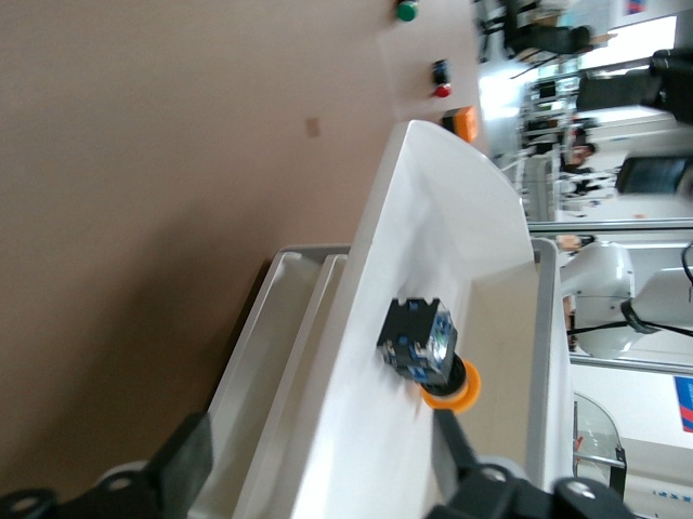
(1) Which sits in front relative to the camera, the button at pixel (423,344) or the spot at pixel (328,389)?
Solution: The spot at pixel (328,389)
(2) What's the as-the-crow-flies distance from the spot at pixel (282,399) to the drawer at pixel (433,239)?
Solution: 0.184 metres
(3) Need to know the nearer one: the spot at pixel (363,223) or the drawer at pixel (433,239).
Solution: The spot at pixel (363,223)
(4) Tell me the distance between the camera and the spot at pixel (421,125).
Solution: 0.241 metres
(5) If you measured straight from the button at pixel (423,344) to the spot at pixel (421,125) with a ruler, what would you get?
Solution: 0.124 metres
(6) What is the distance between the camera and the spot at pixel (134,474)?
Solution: 0.112 metres
